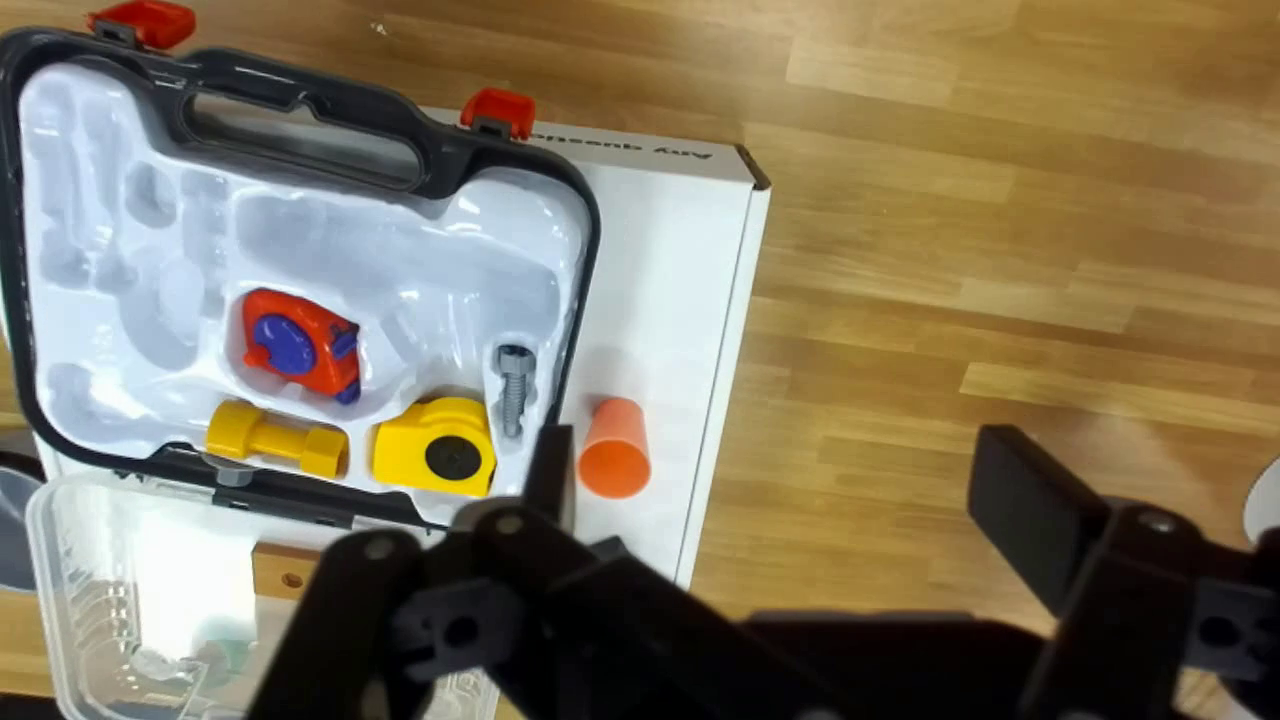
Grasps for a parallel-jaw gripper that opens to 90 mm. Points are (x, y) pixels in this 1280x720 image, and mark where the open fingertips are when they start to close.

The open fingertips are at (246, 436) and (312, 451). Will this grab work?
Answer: No

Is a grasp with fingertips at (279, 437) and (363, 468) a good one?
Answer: No

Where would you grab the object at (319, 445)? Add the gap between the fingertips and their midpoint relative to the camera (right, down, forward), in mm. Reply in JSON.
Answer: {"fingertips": [[194, 420], [363, 467]], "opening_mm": 90, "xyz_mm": [-189, 42, 384]}

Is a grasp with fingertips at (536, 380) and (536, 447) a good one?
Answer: No

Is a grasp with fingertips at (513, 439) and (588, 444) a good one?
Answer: No

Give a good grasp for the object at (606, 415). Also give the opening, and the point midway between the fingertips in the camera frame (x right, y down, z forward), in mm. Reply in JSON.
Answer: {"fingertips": [[564, 405], [672, 422]], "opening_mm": 63, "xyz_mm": [-12, 28, 414]}

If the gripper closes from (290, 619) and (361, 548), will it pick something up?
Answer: No

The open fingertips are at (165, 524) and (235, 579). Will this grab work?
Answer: No

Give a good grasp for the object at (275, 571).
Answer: [[241, 558], [321, 569]]

